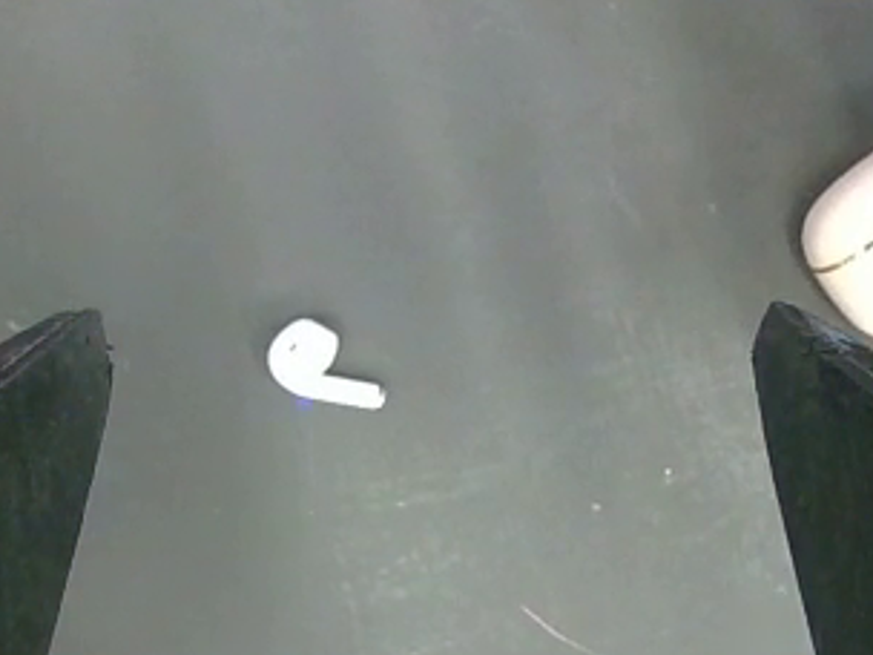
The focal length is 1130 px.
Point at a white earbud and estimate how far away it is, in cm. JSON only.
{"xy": [305, 349], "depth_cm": 28.3}
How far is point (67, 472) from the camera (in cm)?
13.6
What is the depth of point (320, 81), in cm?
29.6
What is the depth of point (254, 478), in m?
0.288
